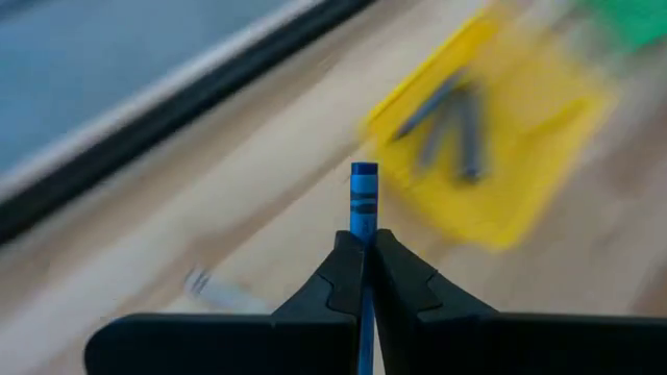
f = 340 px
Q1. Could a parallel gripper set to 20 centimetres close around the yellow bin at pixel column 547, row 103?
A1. yes

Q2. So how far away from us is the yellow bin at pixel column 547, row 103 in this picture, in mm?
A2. I'd estimate 286 millimetres.

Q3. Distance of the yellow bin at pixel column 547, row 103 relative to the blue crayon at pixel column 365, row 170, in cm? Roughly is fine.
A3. It comes to 26 centimetres.

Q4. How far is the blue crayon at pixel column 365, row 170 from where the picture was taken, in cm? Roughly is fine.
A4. Looks like 10 centimetres.

